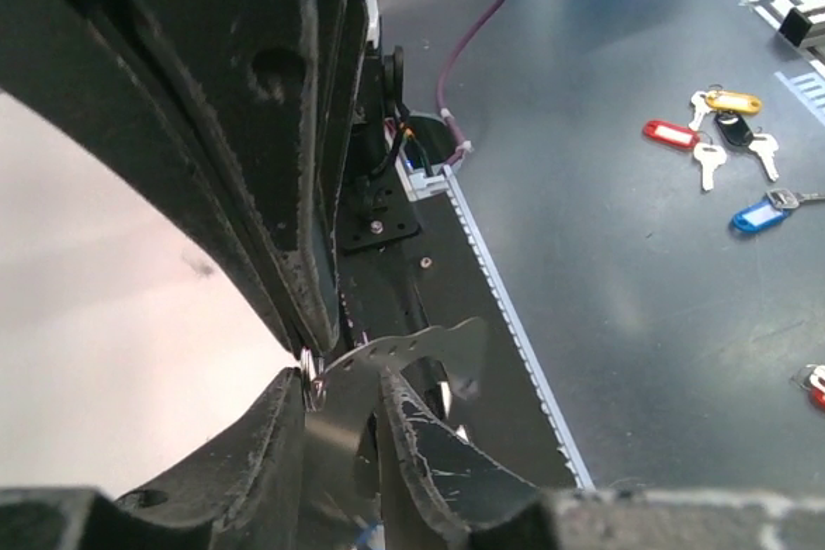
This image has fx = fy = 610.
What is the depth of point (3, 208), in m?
0.591
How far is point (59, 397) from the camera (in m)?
0.477
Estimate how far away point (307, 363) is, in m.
0.145
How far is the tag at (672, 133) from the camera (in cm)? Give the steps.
Actual size ≈ 4.8 cm
Endpoints: (645, 125), (698, 142)
Size in pixels = √((698 − 645)² + (142 − 125)²) = 56 px
Distance = focal length × actual size ÷ size in pixels = 610 × 4.8 ÷ 56 = 52.3 cm
